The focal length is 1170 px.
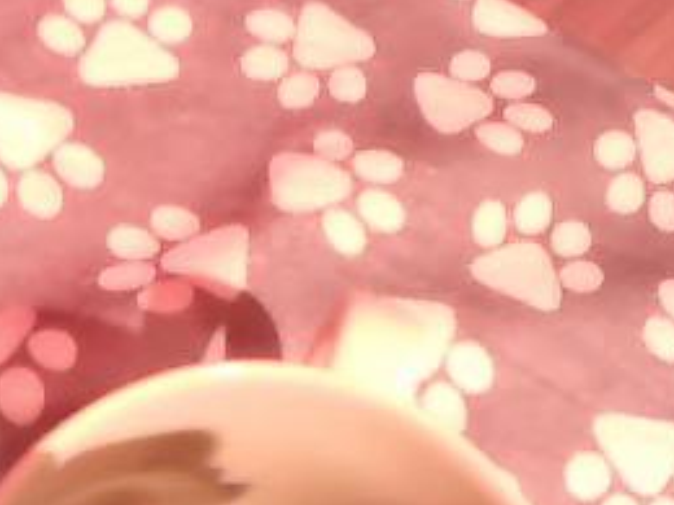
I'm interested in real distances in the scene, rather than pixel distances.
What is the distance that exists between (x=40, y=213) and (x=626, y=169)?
0.139 m

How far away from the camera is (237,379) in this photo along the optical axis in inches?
5.99

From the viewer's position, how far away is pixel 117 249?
243mm

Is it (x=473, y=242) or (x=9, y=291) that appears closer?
(x=9, y=291)

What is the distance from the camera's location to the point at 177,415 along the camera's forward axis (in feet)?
0.501

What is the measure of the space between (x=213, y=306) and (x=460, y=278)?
0.192ft

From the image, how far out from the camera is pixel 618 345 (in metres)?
0.263

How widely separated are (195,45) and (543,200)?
0.286 feet

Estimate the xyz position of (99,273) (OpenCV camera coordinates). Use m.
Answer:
(-0.049, 0.004, 0.238)

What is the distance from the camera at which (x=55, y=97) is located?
25.6 cm

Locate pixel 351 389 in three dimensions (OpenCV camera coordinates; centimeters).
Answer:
(0.2, 1.8, 15.6)

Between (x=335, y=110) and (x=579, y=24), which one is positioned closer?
(x=335, y=110)

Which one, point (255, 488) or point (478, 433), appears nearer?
point (255, 488)

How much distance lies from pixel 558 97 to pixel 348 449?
6.08 inches

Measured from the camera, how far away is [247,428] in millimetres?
160

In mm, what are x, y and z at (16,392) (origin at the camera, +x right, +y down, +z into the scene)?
(-59, 26, 212)

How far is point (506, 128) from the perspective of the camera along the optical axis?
284mm

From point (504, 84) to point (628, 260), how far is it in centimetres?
5.2

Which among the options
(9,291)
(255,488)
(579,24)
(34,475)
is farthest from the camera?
(579,24)

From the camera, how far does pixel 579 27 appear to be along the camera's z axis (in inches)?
50.42

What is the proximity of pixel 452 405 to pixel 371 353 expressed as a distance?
0.251ft

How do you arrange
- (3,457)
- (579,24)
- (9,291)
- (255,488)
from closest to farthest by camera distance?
1. (255,488)
2. (3,457)
3. (9,291)
4. (579,24)

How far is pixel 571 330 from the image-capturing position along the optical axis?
26.2 centimetres
